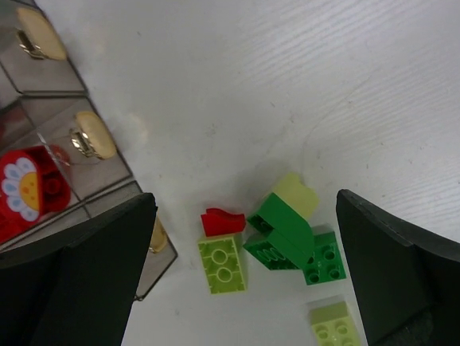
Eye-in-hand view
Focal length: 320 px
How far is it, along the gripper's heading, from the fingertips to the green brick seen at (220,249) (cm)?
2.4 centimeters.
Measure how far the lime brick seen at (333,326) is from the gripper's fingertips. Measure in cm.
17.3 centimeters.
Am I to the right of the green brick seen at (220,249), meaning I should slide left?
Yes.
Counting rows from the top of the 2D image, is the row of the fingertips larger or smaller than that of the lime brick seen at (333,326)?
Smaller.
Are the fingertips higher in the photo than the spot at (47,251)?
Yes.
